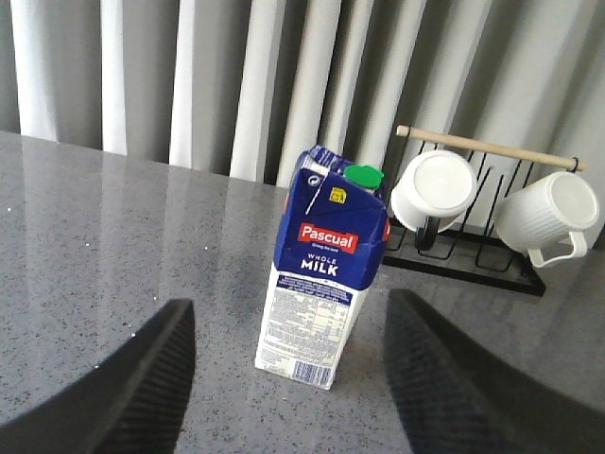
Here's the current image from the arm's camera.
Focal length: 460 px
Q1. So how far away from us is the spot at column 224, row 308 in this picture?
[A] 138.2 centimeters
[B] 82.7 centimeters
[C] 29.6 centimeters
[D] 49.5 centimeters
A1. [D]

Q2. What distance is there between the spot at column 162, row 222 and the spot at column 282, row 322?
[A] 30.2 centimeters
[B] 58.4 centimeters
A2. [A]

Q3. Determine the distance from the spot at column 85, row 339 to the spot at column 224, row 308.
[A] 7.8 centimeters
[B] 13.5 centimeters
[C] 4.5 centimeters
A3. [B]

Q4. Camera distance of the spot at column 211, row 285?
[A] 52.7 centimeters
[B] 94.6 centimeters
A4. [A]

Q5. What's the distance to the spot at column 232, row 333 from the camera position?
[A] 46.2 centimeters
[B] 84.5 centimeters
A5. [A]

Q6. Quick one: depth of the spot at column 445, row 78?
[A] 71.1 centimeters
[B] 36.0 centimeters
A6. [A]

